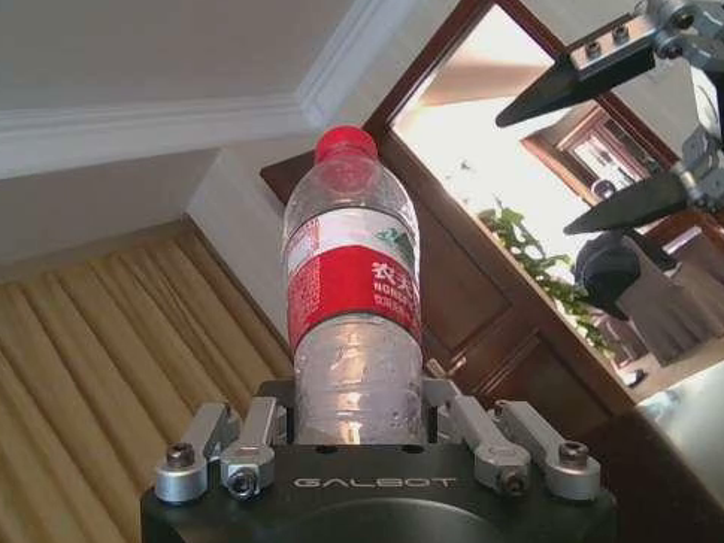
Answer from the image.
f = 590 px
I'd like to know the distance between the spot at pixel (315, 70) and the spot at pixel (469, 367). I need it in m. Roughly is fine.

1.69 metres

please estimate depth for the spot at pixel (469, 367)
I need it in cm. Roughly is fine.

231 centimetres

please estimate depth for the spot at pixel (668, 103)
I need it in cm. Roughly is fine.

225 centimetres

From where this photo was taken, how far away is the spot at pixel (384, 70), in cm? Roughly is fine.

287 centimetres

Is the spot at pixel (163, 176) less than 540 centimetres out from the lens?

yes

